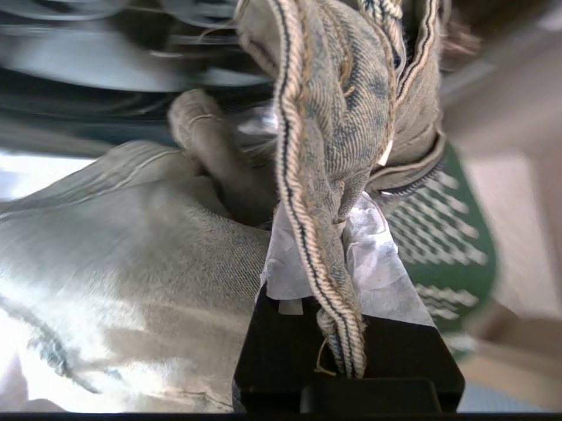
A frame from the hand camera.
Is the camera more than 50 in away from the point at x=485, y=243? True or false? false
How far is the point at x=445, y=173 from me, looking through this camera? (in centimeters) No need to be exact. 54 cm
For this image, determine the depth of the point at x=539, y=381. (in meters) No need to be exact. 0.37 m
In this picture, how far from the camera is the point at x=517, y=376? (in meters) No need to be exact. 0.40 m
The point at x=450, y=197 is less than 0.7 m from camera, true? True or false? true
